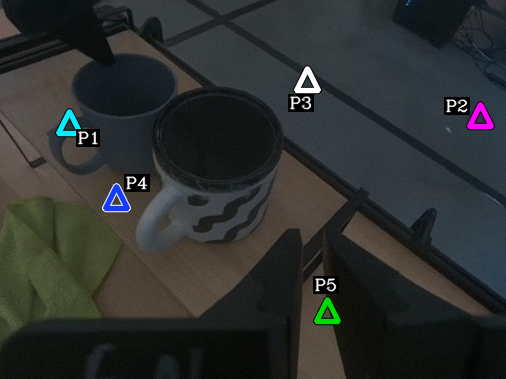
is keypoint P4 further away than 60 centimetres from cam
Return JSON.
{"estimate": false}
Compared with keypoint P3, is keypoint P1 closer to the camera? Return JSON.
{"estimate": true}
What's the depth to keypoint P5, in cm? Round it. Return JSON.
{"estimate_cm": 45}
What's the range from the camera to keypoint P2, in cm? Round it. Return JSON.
{"estimate_cm": 199}
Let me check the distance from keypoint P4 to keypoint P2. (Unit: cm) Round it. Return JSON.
{"estimate_cm": 230}
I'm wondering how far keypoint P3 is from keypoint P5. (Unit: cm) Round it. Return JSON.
{"estimate_cm": 180}
